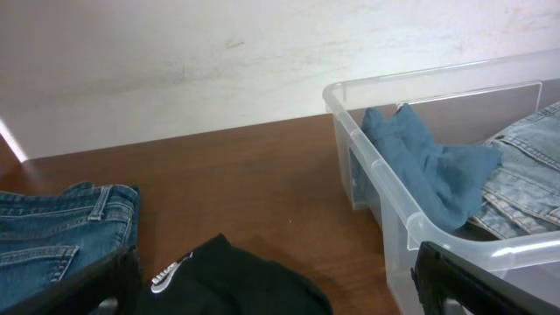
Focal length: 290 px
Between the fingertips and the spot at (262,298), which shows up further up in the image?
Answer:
the fingertips
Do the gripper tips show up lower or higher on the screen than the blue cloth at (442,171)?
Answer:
lower
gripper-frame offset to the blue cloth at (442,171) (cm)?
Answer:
right 17.1; down 7.2; forward 19.2
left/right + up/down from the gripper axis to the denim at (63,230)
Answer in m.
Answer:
left 0.255; down 0.149
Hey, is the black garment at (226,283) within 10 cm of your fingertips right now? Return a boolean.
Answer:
false
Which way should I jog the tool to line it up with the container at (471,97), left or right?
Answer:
right
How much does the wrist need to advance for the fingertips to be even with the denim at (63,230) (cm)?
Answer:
18.8
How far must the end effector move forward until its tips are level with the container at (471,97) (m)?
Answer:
0.288
